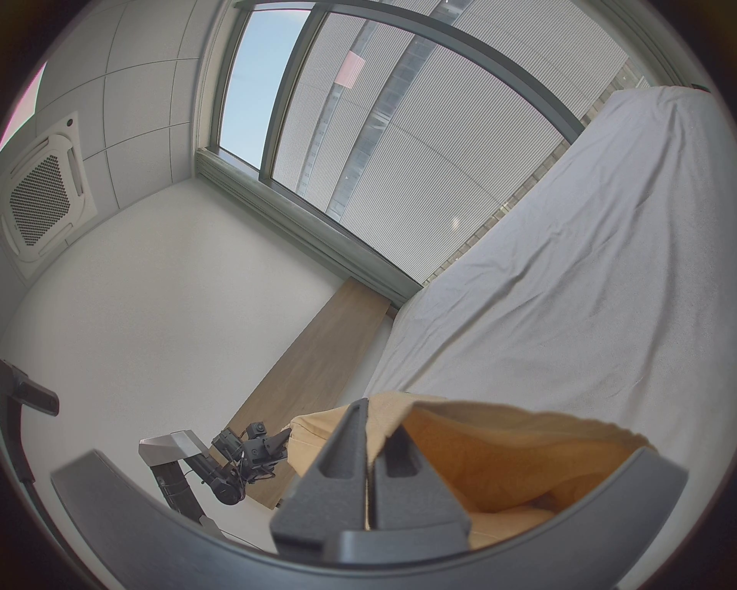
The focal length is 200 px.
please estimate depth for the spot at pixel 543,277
~41.2 cm
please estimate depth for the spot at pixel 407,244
~136.6 cm
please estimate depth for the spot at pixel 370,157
~111.3 cm
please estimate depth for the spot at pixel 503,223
~82.8 cm
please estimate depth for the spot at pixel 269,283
~131.7 cm
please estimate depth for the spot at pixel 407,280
~143.1 cm
